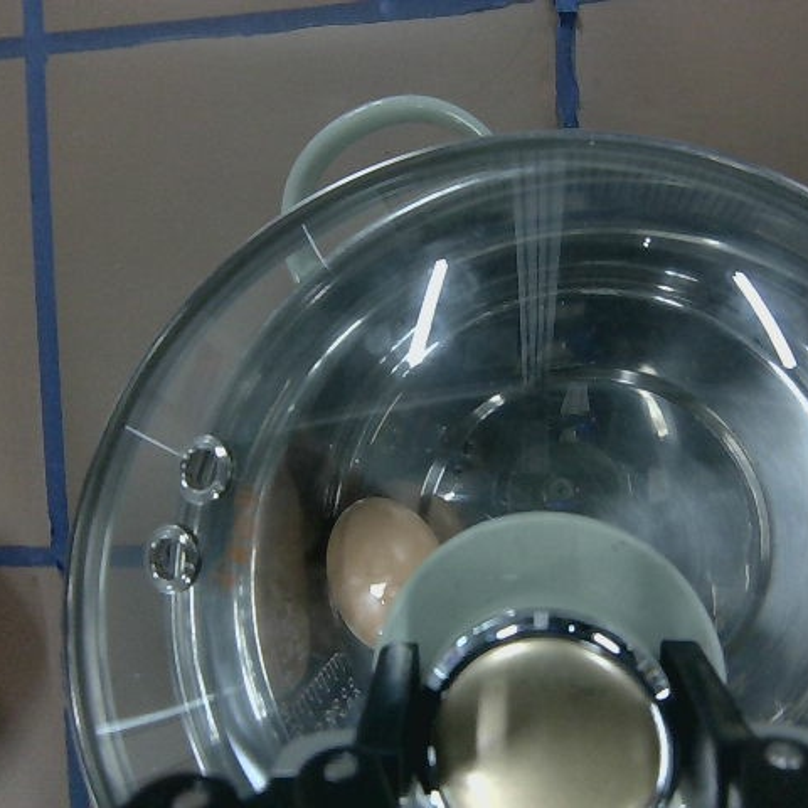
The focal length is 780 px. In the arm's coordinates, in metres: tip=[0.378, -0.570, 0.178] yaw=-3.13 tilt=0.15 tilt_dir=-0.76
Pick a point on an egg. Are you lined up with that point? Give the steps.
Egg: at (377, 546)
Going straight down, the gripper lands at: (539, 691)
Offset right in the picture ≈ -0.059 m
Offset up in the picture ≈ 0.013 m
Picture right, in the arm's axes = (cos(yaw), sin(yaw)) = (cos(-3.13), sin(-3.13)) = (-1.000, -0.012)
Picture up, in the arm's axes = (-sin(yaw), cos(yaw)) = (0.012, -1.000)
Move = offset right · picture right + offset up · picture up = -0.059 · (-1.000, -0.012) + 0.013 · (0.012, -1.000) = (0.059, -0.012) m
Target = tip + move = (0.378, -0.570) + (0.059, -0.012) = (0.437, -0.582) m
Length of the move = √(0.059² + (-0.012)²) = 0.060 m
Lined up (within 0.02 m)? 0.060 ≥ 0.02, so no
